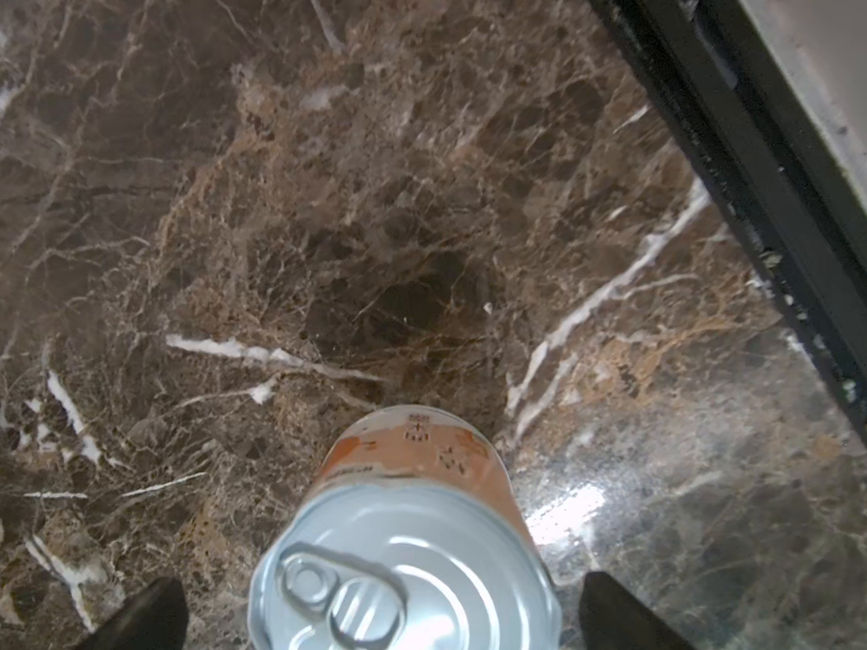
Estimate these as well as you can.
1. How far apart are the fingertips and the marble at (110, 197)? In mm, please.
159
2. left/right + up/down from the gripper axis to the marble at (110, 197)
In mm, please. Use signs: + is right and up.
(-99, 70)
